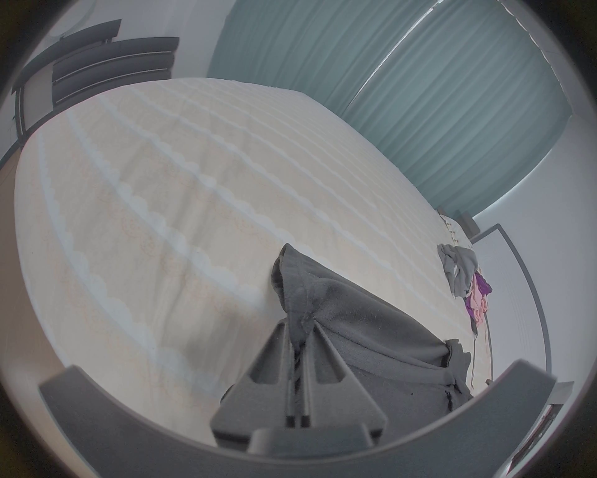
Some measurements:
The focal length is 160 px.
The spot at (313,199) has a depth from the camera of 245 millimeters.
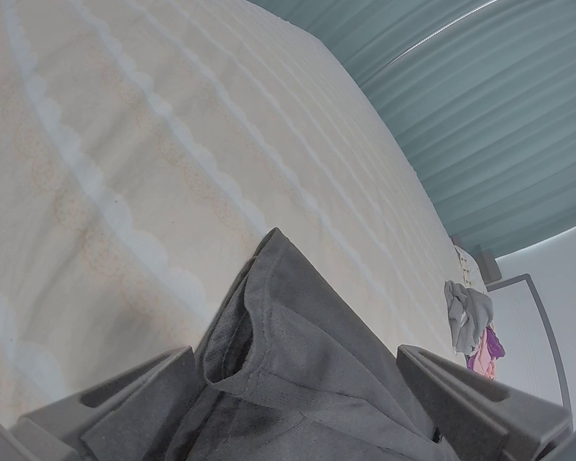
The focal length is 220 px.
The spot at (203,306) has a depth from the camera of 114 millimeters.
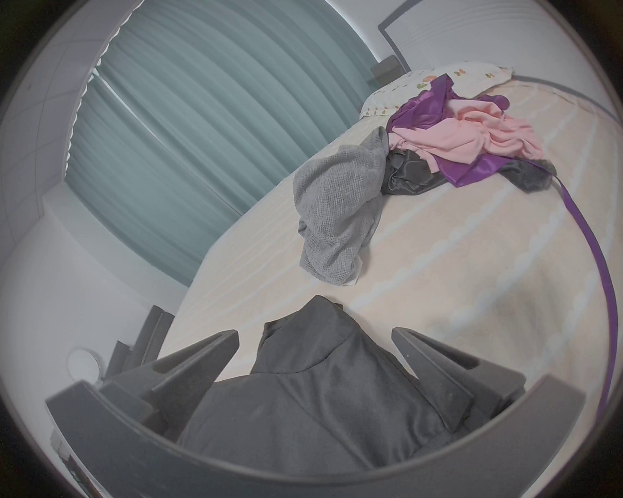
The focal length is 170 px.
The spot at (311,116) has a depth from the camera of 1070 millimeters.
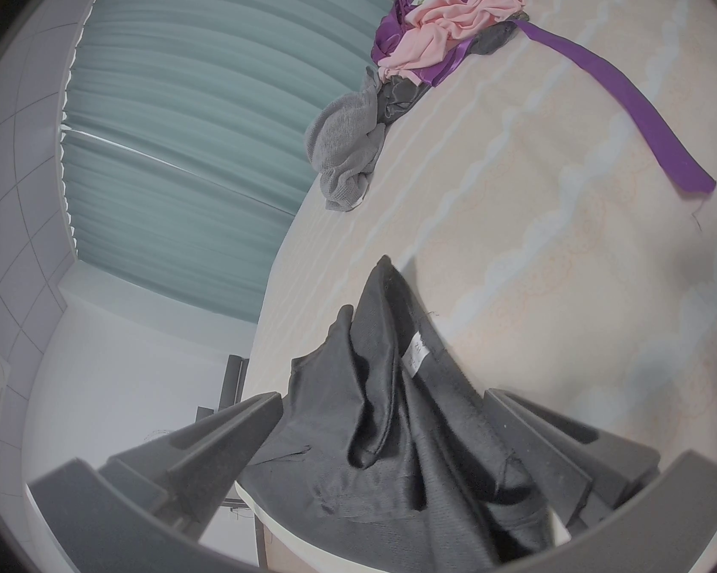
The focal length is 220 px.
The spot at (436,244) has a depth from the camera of 154 millimeters.
